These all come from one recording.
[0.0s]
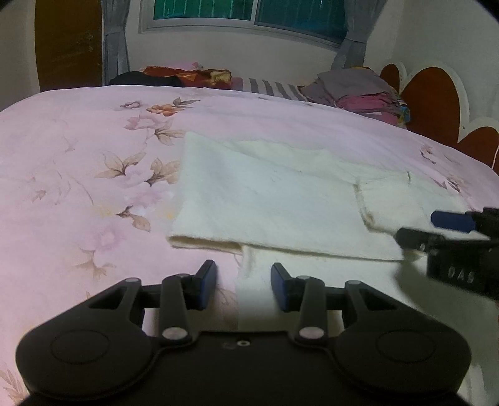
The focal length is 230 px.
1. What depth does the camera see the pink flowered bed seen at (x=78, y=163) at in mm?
200mm
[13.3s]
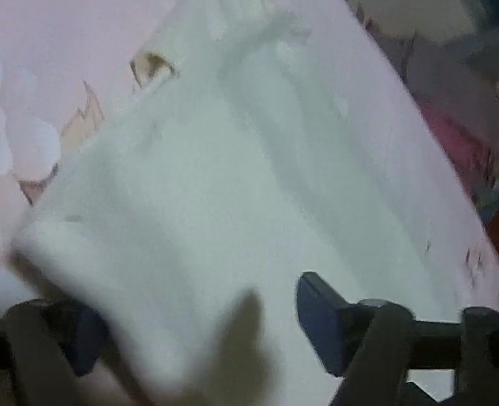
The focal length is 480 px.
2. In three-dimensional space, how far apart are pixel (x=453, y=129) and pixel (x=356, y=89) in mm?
1152mm
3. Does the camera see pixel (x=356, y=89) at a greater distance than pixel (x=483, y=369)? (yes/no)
yes
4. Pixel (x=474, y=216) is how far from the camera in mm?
601mm
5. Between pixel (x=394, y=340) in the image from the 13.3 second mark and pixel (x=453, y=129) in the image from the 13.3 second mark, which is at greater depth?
pixel (x=453, y=129) in the image from the 13.3 second mark
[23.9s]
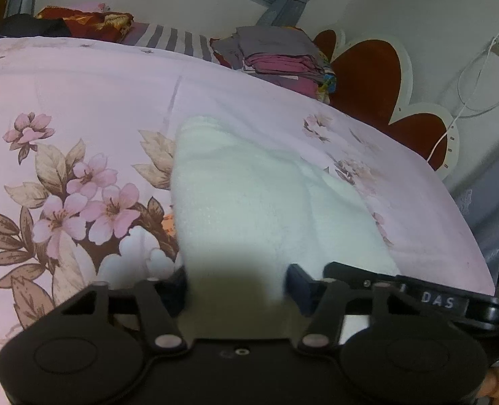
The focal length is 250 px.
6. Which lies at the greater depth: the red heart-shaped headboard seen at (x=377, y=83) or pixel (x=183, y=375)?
the red heart-shaped headboard seen at (x=377, y=83)
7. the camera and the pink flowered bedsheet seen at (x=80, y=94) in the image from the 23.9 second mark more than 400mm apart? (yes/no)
no
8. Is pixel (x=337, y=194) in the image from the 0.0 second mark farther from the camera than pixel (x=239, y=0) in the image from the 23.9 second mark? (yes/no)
no
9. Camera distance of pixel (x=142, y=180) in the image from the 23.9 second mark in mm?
169mm
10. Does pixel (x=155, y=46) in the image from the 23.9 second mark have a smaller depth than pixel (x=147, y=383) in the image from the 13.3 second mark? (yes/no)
no
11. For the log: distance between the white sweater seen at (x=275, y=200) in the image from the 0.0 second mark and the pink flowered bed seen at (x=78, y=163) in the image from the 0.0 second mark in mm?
214mm
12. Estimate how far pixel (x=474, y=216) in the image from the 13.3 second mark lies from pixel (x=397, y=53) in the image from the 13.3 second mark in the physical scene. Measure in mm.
1097mm
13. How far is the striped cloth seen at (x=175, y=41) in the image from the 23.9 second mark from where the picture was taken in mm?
1094mm
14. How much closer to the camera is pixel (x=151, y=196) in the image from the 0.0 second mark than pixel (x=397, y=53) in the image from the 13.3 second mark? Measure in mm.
1355mm
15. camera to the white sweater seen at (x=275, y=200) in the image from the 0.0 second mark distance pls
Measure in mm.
197mm
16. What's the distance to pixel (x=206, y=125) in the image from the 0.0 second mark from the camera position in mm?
291mm
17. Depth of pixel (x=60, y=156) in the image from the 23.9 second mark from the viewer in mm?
144mm
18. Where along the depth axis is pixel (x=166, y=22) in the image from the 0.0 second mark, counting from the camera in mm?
1201mm
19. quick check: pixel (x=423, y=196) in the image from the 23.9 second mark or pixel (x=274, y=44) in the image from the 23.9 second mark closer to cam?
pixel (x=423, y=196) in the image from the 23.9 second mark
